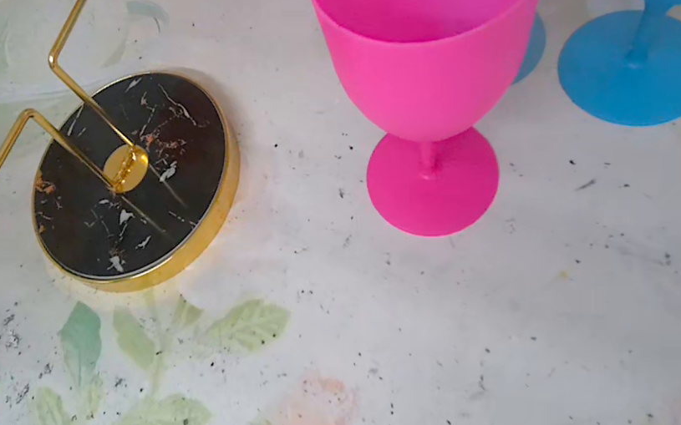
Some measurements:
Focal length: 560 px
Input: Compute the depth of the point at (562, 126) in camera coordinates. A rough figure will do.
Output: 14 inches
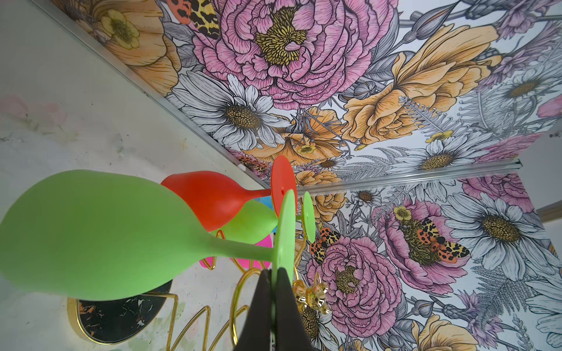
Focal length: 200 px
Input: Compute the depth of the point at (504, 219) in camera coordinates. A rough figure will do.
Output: 27 inches
